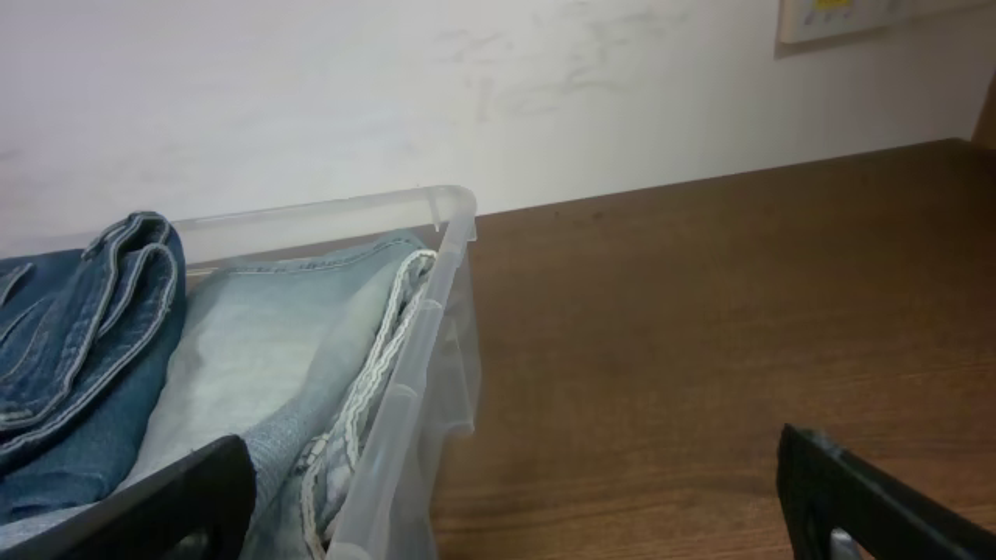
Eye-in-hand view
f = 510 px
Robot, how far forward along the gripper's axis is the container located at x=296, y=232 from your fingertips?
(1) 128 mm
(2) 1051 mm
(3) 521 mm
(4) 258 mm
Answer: (4)
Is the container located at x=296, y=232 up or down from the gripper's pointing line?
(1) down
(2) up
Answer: (1)
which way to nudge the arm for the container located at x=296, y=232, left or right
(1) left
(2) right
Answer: (1)
